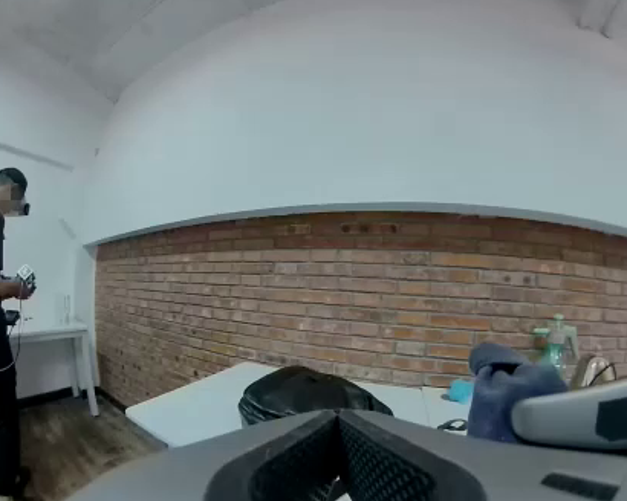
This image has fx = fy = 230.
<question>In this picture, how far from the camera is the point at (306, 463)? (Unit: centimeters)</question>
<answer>The camera is 6.7 cm from the point at (306, 463).</answer>
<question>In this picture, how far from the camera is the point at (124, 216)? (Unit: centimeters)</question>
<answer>The camera is 138.5 cm from the point at (124, 216).</answer>
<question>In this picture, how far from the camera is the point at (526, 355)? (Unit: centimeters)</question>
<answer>The camera is 60.5 cm from the point at (526, 355).</answer>
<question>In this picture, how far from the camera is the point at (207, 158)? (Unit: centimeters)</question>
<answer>The camera is 114.1 cm from the point at (207, 158).</answer>
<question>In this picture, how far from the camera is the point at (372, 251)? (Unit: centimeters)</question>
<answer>The camera is 90.9 cm from the point at (372, 251).</answer>
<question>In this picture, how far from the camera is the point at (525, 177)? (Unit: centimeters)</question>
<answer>The camera is 62.3 cm from the point at (525, 177).</answer>
